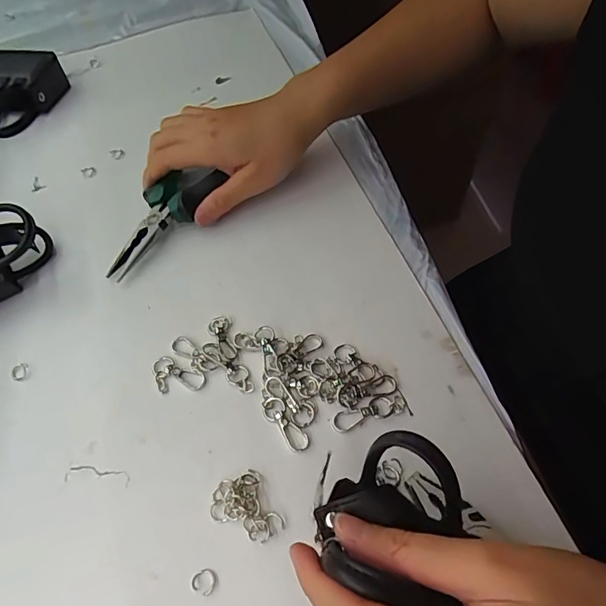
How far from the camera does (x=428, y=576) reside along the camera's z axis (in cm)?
16.0

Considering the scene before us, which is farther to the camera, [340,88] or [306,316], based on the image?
[340,88]

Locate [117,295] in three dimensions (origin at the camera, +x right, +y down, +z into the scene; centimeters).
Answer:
(-14.4, -0.6, 35.8)

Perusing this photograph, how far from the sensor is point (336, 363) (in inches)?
12.28

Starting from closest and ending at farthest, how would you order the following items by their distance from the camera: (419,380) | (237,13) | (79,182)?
(419,380) → (79,182) → (237,13)

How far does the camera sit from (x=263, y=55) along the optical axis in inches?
21.18

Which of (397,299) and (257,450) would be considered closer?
(257,450)

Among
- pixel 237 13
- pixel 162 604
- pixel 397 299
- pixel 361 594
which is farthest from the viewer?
pixel 237 13

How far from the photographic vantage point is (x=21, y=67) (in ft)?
1.56

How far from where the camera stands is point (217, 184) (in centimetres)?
38.2

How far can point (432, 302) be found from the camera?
0.34 meters

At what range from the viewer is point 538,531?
0.24 m

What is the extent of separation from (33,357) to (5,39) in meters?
0.47

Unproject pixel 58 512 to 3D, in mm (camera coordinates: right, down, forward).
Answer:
(-147, 126, 268)

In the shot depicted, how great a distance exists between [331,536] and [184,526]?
114mm

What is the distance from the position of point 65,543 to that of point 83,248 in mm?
231

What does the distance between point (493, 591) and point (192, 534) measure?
0.572ft

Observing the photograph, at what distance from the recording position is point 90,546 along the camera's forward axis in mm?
258

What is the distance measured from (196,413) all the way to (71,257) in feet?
0.59

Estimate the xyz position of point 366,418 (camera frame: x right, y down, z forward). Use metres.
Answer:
(0.040, 0.073, 0.291)

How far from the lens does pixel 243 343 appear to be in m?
0.33

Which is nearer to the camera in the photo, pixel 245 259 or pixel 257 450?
pixel 257 450

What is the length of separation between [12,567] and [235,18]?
23.49 inches
